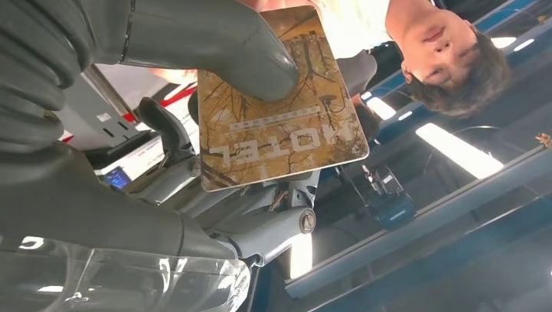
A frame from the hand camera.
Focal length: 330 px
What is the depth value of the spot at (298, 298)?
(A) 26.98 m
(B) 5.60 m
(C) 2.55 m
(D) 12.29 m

C

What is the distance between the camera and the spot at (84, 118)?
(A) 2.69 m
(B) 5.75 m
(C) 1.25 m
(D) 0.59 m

C

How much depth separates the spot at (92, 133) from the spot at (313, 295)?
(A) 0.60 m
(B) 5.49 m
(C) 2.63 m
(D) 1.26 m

D

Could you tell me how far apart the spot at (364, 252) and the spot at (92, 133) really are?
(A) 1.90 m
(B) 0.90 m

A

